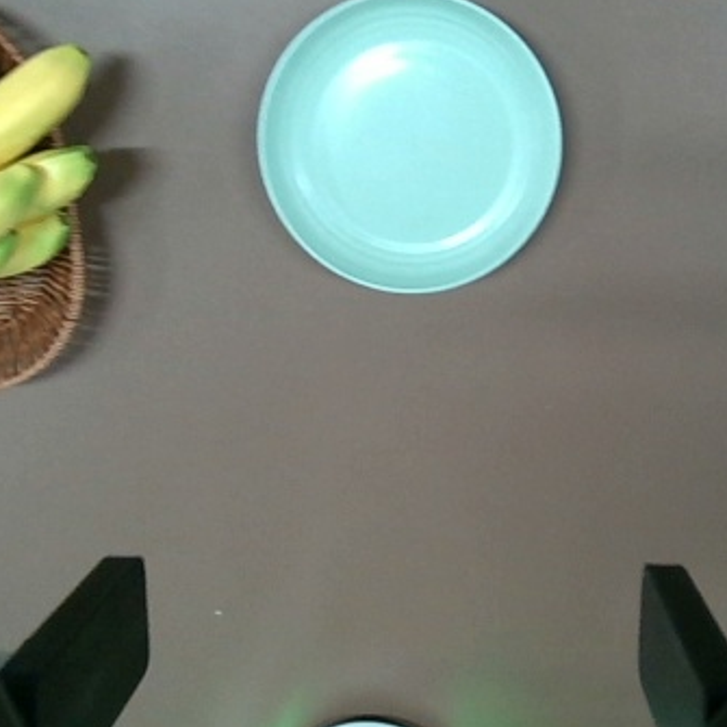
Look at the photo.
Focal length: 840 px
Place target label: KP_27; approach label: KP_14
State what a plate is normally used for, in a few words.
Holding or serving food.
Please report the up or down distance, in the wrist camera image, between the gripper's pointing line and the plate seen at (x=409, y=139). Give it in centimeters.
13.0 centimeters up
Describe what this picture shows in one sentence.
A light turquoise plate and a wicker basket of yellow-green bananas sit on a plain grey-brown surface, with two dark gripper fingers at the lower corners and a partly visible round object at the bottom edge.
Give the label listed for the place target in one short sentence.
The place target label is KP_27.
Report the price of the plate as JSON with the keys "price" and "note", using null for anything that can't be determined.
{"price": null, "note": "The price of the plate can't be told from the photo."}
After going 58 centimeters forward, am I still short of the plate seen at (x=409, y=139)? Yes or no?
No
